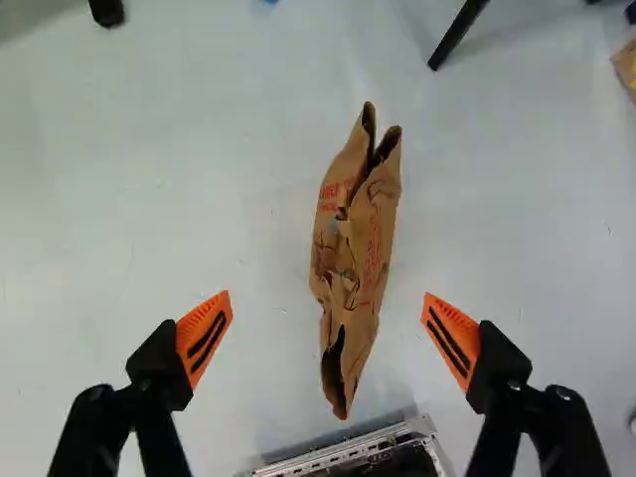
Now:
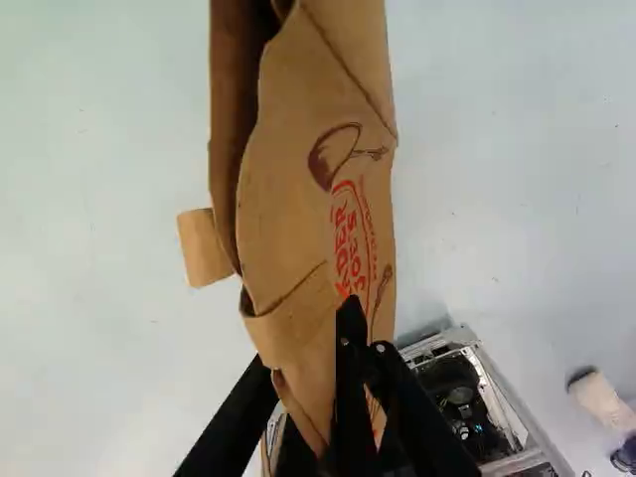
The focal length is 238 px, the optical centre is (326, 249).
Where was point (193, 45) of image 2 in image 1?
[253, 170]
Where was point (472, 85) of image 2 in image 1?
[433, 225]
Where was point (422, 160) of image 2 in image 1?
[397, 267]
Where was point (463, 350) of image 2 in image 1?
[423, 440]
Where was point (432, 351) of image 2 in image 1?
[396, 438]
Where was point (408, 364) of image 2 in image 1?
[373, 449]
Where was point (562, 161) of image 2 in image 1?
[501, 285]
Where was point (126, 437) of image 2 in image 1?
out of view
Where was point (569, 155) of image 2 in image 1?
[506, 281]
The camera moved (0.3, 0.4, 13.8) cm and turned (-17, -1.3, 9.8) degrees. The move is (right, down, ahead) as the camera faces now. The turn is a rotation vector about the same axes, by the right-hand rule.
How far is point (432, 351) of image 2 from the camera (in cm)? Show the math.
In image 1: (396, 438)
Lens distortion: small
Corrected for the turn = (396, 438) rotated by (17, 1.3, -9.8) degrees = (412, 332)
Disparity in x = 412 - 432 = -20 px
Pixels from centre = 412 - 326 = 86 px
Depth = (focal length × move right - pixels from centre × move ahead) / disparity = (238 × 0.3 - 86 × 13.8) / (-20) = (71.4 - 1186.8) / (-20) = -1115.4 / (-20) = 55.8 cm
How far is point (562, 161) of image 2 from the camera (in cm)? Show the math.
In image 1: (501, 285)
Lens distortion: too large to triangulate
Estimated depth ≈ 43.5 cm
